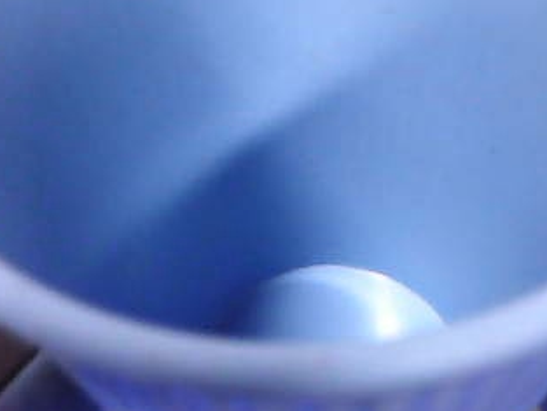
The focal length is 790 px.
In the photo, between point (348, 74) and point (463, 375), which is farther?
point (348, 74)

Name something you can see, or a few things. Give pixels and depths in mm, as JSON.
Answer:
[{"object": "ribbed blue cup", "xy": [315, 90], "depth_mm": 123}]

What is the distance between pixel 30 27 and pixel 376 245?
76 mm

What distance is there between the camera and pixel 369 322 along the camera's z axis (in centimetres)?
10.6

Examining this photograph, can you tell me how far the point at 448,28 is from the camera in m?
0.107

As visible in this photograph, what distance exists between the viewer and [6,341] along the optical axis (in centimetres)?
9.6

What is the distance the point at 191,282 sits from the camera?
0.140 meters

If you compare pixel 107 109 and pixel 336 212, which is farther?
pixel 336 212

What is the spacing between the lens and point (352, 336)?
4.45 inches

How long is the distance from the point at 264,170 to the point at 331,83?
0.83 inches

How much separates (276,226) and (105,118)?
0.156 ft

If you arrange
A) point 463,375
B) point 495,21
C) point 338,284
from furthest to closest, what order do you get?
1. point 338,284
2. point 495,21
3. point 463,375

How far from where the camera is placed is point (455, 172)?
12.1 cm

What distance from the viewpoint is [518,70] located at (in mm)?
101

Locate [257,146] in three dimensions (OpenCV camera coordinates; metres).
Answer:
(-0.003, -0.010, 0.131)

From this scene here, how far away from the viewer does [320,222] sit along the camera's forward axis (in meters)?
0.145

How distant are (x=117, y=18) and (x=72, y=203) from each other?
0.97 inches

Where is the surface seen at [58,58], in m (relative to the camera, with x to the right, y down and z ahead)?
(-0.026, -0.018, 0.096)
